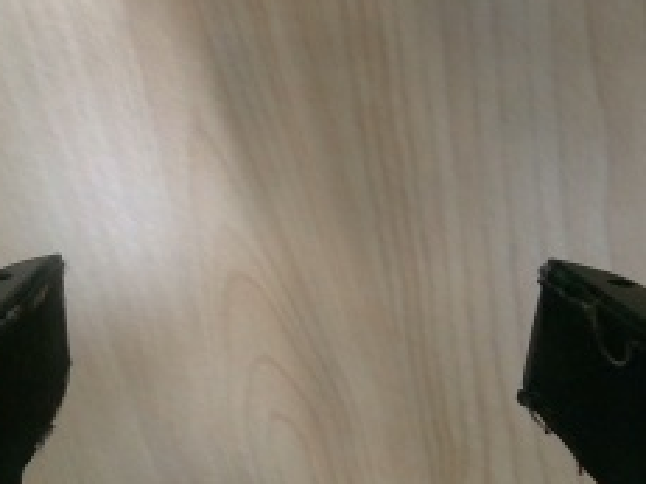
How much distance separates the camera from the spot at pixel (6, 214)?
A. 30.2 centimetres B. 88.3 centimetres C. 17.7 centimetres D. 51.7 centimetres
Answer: C. 17.7 centimetres
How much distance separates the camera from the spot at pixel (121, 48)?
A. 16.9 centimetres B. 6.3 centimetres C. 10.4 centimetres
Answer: A. 16.9 centimetres
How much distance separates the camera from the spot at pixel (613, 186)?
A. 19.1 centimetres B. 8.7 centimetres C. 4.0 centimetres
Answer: A. 19.1 centimetres
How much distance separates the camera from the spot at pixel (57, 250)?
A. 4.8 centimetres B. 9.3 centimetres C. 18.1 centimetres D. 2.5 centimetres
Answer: C. 18.1 centimetres
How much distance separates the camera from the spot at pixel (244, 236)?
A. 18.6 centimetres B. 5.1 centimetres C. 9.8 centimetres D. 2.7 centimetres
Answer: A. 18.6 centimetres
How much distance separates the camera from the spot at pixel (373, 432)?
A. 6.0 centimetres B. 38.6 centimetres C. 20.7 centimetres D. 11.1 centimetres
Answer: C. 20.7 centimetres
